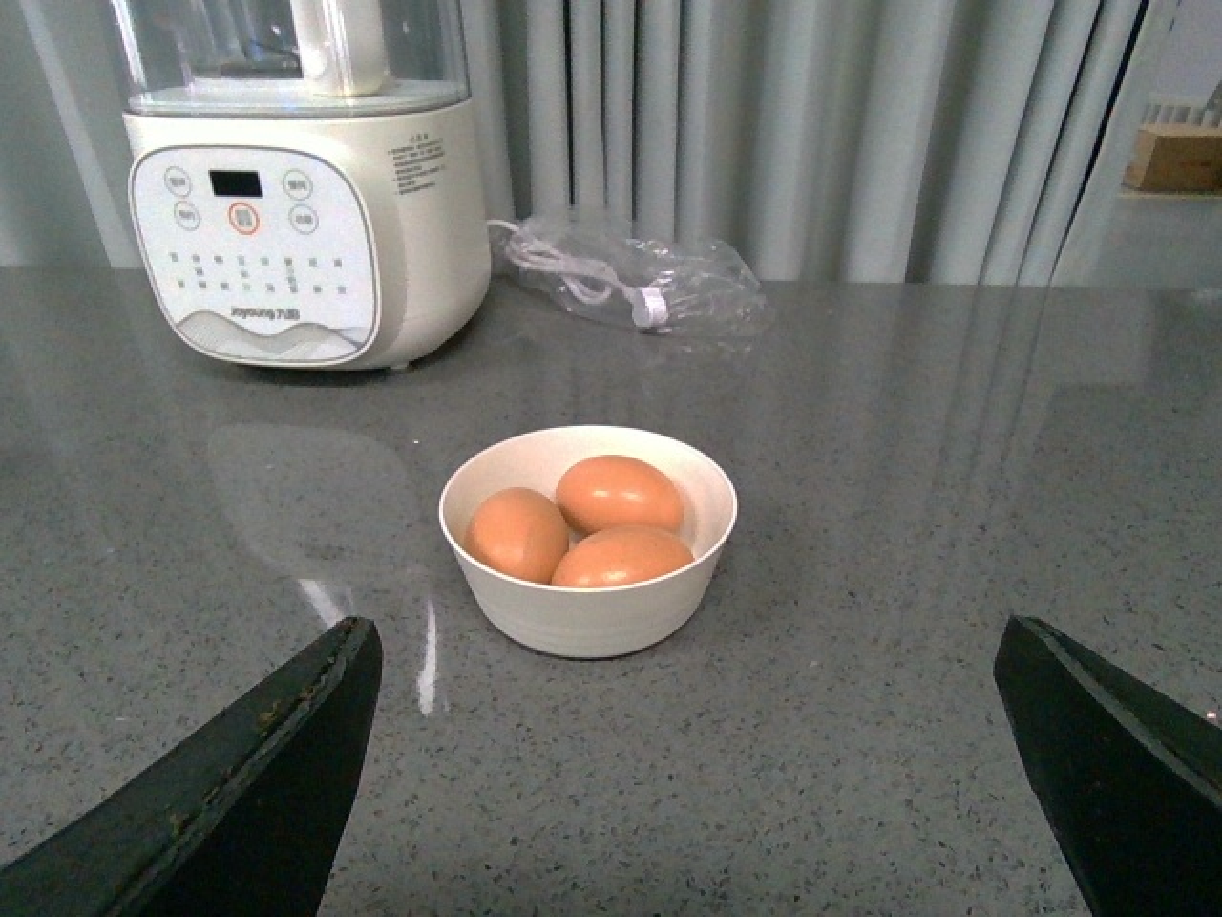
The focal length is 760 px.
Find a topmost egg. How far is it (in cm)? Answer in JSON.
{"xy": [615, 493], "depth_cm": 32.6}
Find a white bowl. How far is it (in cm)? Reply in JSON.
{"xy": [594, 616], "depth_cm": 27.0}
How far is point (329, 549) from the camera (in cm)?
35.6
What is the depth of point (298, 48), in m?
0.449
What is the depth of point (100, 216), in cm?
70.4
